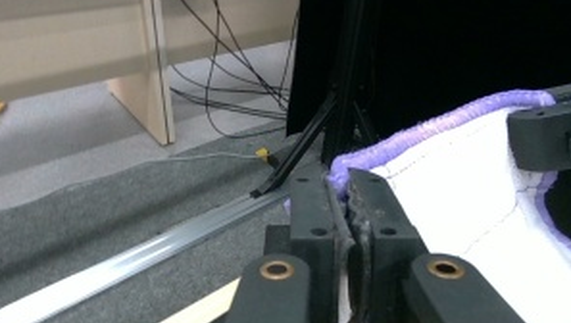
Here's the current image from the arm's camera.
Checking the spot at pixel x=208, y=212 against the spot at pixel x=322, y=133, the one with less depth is the spot at pixel x=208, y=212.
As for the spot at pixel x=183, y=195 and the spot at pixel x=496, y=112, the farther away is the spot at pixel x=183, y=195.
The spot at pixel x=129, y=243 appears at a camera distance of 1.3 m.
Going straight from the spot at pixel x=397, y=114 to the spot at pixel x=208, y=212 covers 0.7 m.
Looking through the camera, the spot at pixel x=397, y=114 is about 1.3 m away.
